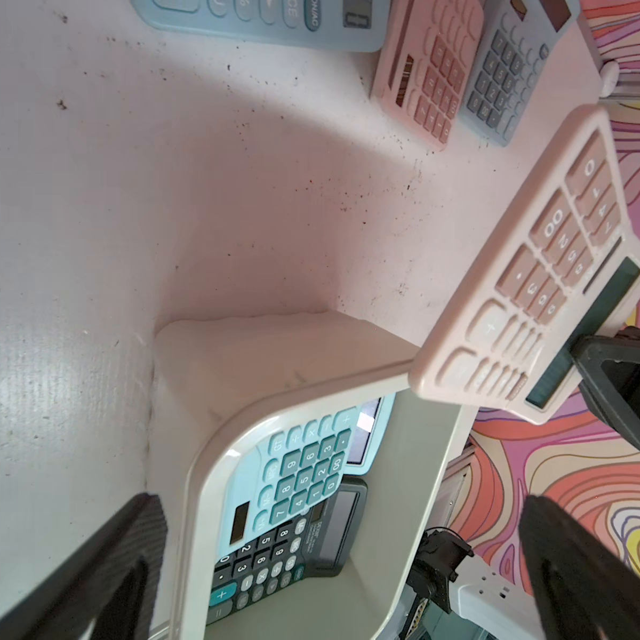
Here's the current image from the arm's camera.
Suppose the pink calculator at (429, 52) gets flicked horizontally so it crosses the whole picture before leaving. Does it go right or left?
left
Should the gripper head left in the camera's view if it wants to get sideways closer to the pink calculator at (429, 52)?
no
